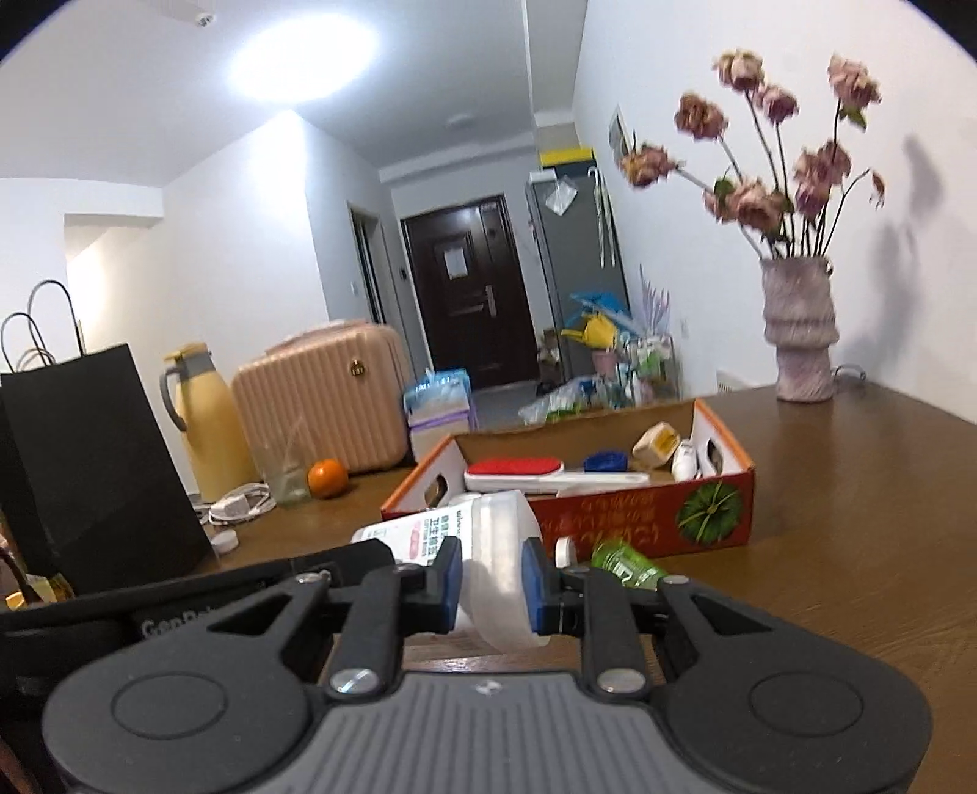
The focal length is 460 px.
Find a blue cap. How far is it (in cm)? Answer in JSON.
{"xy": [605, 460], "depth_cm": 55.6}
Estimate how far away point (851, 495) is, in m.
0.36
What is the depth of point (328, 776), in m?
0.04
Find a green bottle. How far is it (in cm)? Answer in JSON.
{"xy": [626, 559], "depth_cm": 32.8}
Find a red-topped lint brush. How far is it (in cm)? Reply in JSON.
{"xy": [519, 471], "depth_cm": 54.6}
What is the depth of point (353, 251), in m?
3.35
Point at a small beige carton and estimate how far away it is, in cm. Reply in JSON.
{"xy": [657, 444], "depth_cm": 50.5}
